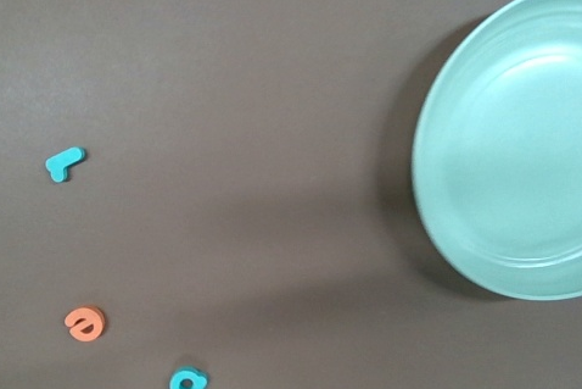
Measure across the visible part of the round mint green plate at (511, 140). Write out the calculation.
Actual span ~ 18.3 cm
Opposite edges: (511, 3), (511, 295)
Apparent span = 295 - 3 = 292 px
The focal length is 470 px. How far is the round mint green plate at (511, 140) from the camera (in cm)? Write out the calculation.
Depth = focal length * actual span / apparent span = 470 * 18.3 / 292 = 29.5 cm
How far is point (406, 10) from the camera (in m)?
0.298
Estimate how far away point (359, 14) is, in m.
0.299
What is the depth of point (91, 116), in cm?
31.2
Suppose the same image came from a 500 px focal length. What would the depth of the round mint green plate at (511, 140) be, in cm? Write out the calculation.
Depth = focal length * actual span / apparent span = 500 * 18.3 / 292 = 31.3 cm
